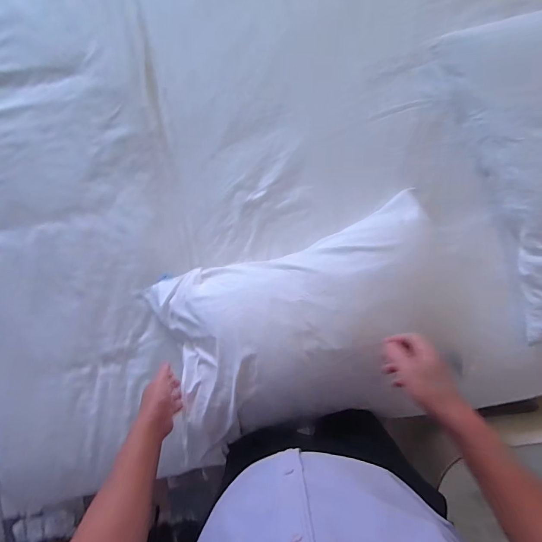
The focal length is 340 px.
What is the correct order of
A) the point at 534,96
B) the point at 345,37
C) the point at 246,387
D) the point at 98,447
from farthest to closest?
the point at 345,37 > the point at 98,447 > the point at 534,96 > the point at 246,387

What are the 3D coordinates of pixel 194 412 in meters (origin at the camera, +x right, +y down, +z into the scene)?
(-0.156, 0.291, 0.701)

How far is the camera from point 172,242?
88.2cm

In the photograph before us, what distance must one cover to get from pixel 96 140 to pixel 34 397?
68.4 cm

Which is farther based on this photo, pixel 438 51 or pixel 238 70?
pixel 238 70

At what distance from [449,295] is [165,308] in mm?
726

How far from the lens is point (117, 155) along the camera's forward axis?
921 millimetres

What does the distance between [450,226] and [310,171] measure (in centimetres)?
39.8

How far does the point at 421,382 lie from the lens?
0.480 meters

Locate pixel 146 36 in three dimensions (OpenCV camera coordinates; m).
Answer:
(-0.340, -0.640, 0.934)

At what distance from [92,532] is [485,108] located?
1091mm

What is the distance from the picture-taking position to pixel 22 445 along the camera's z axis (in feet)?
2.735

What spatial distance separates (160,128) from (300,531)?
941 mm

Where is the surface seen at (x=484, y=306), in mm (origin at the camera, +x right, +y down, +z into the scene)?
(534, 88, 853)

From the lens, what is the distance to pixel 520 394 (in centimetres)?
82.7

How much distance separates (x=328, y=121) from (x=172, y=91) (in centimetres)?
43.3

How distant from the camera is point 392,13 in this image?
3.030ft

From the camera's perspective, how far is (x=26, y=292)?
89.4 cm

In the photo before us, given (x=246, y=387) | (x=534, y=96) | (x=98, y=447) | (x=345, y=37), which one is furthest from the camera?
(x=345, y=37)

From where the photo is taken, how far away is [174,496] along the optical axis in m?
1.375

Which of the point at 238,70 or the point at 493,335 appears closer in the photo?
the point at 493,335

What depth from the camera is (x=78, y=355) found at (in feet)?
2.889

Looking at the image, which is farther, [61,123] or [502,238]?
[61,123]
